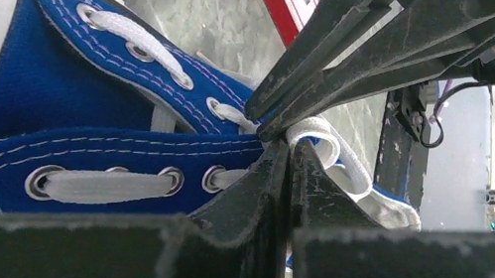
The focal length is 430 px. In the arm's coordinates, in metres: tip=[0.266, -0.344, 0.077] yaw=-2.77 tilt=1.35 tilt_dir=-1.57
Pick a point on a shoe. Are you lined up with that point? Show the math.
Shoe: at (62, 115)
Going straight down, the gripper lands at: (158, 157)
Error right in the image ~ -0.065 m
Error up in the image ~ 0.002 m
Image right, in the arm's axes = (cos(yaw), sin(yaw)) = (cos(-2.77), sin(-2.77)) = (-0.932, -0.363)
Image up, in the arm's axes = (-sin(yaw), cos(yaw)) = (0.363, -0.932)
Move = error right * image right + error up * image up = -0.065 * (-0.932, -0.363) + 0.002 * (0.363, -0.932) = (0.061, 0.022) m
Goal = tip + move = (0.266, -0.344) + (0.061, 0.022) = (0.327, -0.322) m
Length of the move = sqrt(0.061**2 + 0.022**2) = 0.065 m
Lined up (within 0.02 m)? 0.065 >= 0.02, so no
